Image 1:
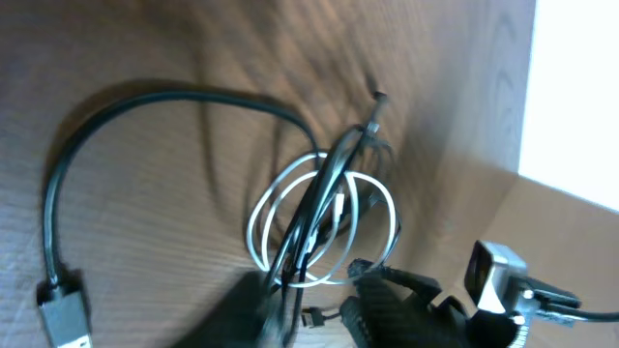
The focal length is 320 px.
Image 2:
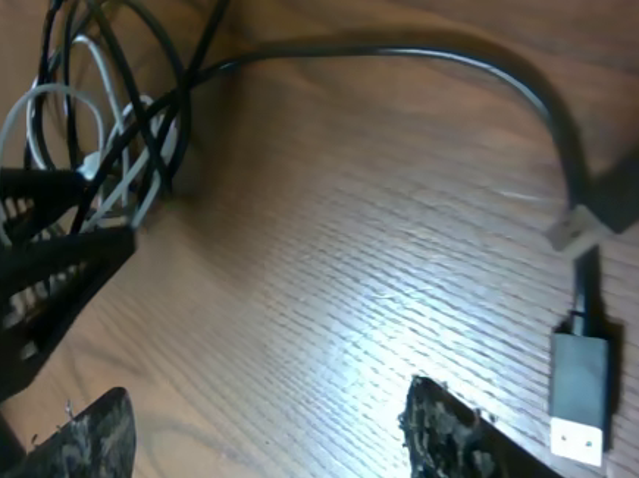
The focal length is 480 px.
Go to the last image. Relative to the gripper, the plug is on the right.
